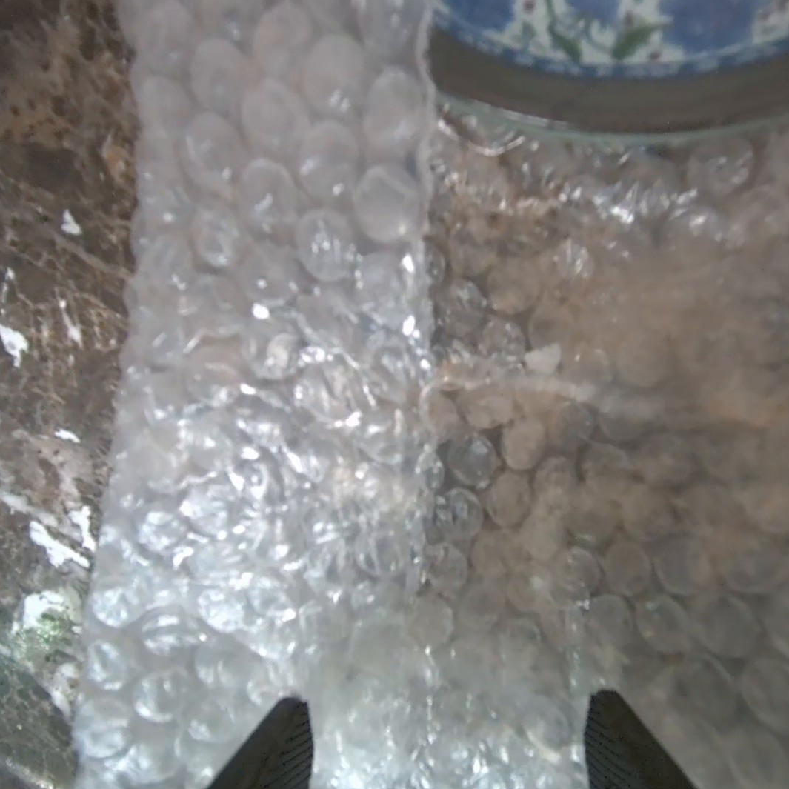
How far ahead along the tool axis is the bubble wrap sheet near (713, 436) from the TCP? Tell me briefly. 2.2 centimetres.
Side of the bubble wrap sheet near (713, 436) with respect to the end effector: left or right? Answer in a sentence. I'd say right.
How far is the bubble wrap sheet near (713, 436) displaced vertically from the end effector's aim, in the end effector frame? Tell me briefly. 4.6 centimetres up.
